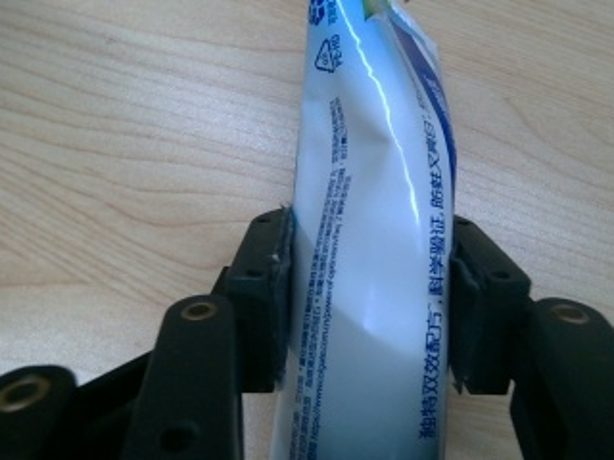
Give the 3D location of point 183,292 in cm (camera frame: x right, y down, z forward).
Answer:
(-3.5, 1.7, 11.8)

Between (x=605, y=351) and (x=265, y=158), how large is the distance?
95mm

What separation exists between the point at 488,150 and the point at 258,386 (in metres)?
0.10

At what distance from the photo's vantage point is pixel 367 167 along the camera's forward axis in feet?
0.26

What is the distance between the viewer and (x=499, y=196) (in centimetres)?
12.2

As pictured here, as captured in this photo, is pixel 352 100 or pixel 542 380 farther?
pixel 352 100

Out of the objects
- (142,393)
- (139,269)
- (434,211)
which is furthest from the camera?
(139,269)

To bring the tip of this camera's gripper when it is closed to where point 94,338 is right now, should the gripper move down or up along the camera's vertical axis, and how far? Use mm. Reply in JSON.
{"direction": "down", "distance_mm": 21}

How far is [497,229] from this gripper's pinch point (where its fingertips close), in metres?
0.04

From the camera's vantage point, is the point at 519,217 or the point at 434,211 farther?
the point at 519,217

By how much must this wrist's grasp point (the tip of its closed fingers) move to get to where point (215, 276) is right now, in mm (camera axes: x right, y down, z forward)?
(-39, 5, 7)

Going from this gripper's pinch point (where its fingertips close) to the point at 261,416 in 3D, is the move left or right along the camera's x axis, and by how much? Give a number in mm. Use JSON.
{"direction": "left", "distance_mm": 25}

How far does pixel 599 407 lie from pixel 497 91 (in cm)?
10.5

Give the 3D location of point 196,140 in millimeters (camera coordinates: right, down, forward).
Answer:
(-33, -27, 127)

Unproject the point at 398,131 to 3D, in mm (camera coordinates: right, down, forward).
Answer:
(17, -18, 77)

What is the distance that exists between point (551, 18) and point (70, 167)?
0.523ft

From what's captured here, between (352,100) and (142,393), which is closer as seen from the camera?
(142,393)

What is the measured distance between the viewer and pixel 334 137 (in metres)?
0.08

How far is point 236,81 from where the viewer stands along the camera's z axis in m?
0.13

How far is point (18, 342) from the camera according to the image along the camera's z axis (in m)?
0.12

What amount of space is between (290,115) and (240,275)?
68 millimetres

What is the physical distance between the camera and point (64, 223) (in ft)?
0.40

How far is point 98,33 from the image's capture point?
13.4cm

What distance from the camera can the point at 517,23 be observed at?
0.436ft

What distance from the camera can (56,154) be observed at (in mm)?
127

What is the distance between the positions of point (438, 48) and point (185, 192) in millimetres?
91

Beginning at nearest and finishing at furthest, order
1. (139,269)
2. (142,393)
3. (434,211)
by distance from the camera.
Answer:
1. (142,393)
2. (434,211)
3. (139,269)
